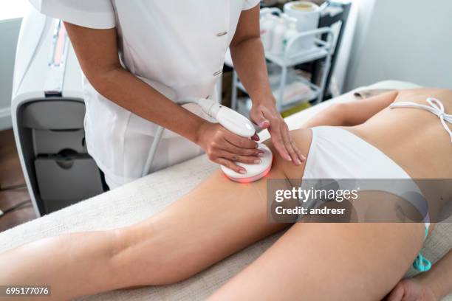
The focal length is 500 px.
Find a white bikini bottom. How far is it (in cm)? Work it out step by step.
Pixel: (359, 172)
Edge pixels: (312, 141), (428, 219)
Size in pixels = √((428 - 312)² + (219 - 141)²) = 140 px
Real size ≈ 31.5 cm
Depth = focal length · real size / size in pixels = 500 · 31.5 / 140 = 112.5 cm
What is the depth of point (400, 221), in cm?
106.2
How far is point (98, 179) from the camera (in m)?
1.561
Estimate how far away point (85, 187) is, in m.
1.575
